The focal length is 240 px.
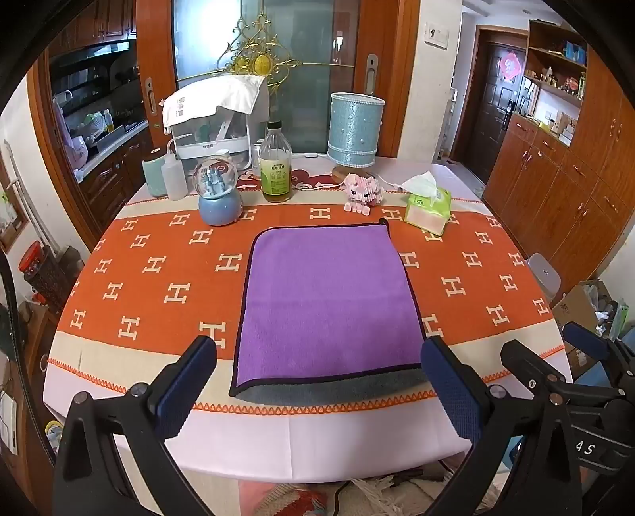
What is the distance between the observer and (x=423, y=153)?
0.80 m

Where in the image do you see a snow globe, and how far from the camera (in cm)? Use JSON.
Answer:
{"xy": [219, 194], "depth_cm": 46.4}

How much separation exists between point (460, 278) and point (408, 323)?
177mm

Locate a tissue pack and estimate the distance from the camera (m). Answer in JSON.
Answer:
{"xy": [428, 206], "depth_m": 0.489}

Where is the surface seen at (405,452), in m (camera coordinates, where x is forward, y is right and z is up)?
(0.238, 0.118, -0.241)

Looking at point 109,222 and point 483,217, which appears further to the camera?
point 109,222

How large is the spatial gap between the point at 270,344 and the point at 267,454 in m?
0.16

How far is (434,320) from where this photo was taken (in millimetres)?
372

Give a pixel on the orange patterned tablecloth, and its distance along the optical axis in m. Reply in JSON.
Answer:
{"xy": [159, 285], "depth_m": 0.396}

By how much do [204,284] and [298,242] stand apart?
0.642ft

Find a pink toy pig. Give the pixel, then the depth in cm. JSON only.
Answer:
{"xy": [363, 192], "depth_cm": 51.9}

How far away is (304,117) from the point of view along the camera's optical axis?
2.385 feet

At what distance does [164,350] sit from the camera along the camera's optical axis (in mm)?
316

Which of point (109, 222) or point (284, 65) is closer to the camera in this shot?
point (284, 65)

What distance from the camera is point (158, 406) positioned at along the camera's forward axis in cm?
6.0

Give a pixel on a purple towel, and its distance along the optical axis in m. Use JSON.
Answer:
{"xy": [329, 301], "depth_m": 0.389}

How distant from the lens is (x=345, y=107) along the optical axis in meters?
0.48

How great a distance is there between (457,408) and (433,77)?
92.8cm

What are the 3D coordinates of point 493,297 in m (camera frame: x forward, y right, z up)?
(0.404, 0.366, -0.059)

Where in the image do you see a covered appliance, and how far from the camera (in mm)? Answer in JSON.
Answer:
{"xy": [216, 119], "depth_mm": 569}

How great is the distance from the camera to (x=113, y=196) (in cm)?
116.7

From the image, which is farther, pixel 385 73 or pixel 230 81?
pixel 385 73

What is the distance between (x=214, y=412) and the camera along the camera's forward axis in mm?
267
